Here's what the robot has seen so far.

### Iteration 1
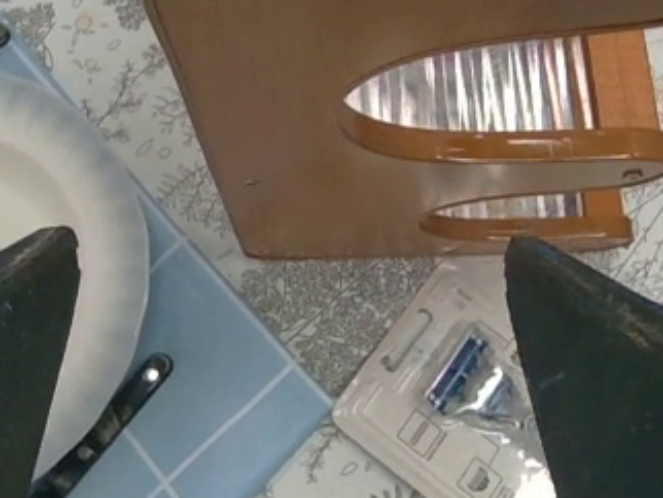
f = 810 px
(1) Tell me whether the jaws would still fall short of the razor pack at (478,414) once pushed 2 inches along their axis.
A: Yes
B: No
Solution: A

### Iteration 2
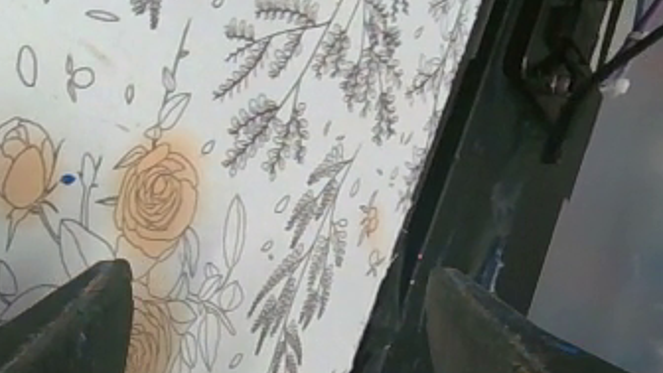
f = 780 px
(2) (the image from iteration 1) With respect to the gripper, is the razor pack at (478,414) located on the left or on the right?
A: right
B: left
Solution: A

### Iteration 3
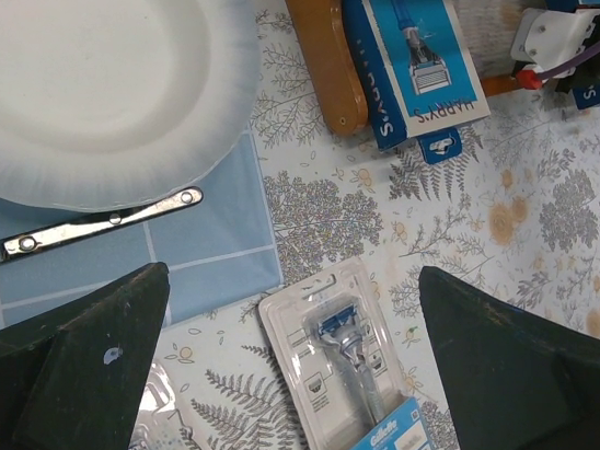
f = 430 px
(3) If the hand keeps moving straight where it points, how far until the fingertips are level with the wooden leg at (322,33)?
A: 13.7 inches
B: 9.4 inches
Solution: B

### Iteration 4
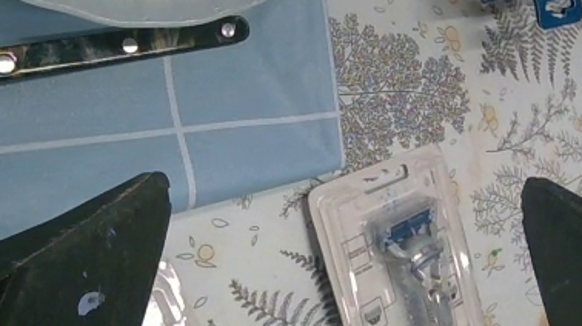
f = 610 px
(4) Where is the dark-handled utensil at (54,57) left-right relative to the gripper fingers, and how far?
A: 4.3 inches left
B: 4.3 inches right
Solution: A
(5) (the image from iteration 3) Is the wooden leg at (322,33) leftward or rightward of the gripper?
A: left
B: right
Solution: B
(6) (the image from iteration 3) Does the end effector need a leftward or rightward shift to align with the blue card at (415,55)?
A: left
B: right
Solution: B
